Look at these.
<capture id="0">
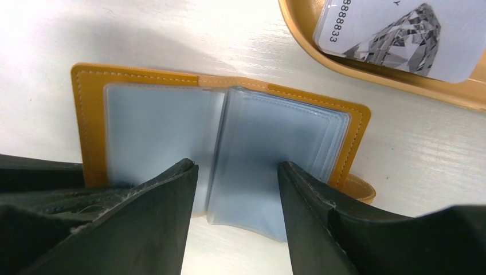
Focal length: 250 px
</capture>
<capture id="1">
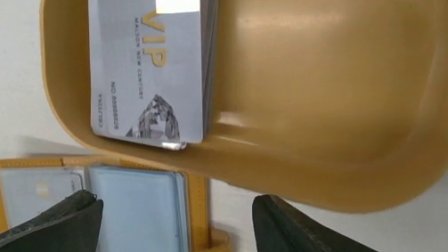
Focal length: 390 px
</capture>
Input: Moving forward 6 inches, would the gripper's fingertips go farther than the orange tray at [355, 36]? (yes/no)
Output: Yes
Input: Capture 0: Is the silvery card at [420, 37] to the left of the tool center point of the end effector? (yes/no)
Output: No
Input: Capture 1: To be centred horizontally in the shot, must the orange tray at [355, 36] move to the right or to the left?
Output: left
